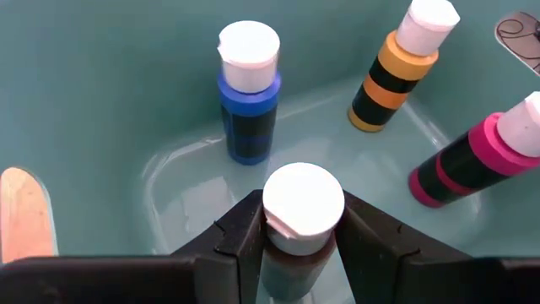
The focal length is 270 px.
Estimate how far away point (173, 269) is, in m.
0.034
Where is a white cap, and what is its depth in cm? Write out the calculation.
Pixel: (302, 192)
Opposite edges: (303, 163), (303, 255)
Span in pixels = 255 - 163 = 92 px
True span ≈ 3.1 cm
Distance from the camera = focal length * true span / span in pixels = 270 * 3.1 / 92 = 9.1 cm
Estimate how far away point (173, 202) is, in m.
0.182
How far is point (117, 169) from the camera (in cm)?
16.3
